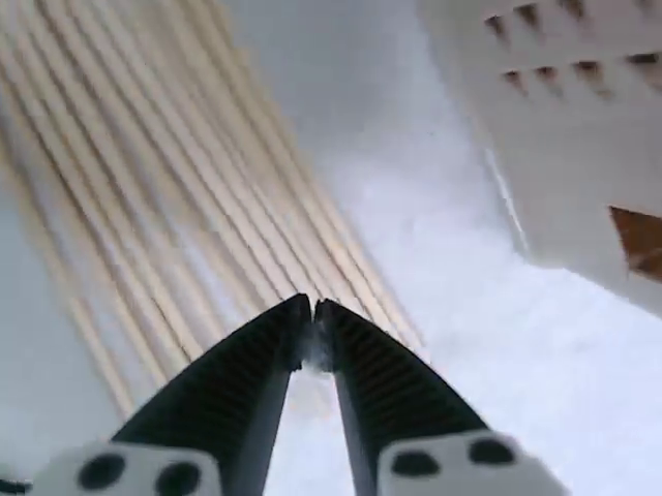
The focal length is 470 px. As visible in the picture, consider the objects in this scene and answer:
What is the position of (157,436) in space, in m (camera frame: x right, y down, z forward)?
(-0.029, 0.034, 0.081)

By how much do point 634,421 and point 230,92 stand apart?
0.894ft

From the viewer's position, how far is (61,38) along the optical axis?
0.16 metres

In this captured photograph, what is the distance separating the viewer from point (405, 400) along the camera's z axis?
9.3 centimetres

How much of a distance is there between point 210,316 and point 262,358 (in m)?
0.09

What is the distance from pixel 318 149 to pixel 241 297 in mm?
69

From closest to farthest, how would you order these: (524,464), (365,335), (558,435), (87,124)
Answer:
(524,464), (365,335), (87,124), (558,435)

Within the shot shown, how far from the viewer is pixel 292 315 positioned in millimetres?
127

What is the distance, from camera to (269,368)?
10.4cm

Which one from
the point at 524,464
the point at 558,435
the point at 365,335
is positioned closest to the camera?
the point at 524,464

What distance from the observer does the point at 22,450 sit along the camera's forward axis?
0.20 meters

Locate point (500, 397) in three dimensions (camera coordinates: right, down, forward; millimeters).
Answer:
(88, 79, 238)

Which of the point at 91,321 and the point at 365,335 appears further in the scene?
the point at 91,321

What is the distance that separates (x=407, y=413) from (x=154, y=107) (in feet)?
0.46

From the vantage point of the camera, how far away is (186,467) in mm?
73

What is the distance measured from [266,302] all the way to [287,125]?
74 millimetres

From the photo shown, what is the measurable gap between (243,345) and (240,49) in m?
0.12

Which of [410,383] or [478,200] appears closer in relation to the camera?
[410,383]

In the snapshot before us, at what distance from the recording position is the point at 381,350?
11.2cm

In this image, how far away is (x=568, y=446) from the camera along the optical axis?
0.838 feet

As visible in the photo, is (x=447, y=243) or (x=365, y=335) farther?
(x=447, y=243)

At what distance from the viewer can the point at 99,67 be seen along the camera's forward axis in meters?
0.17

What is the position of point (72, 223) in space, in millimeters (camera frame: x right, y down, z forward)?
(-95, -6, 177)
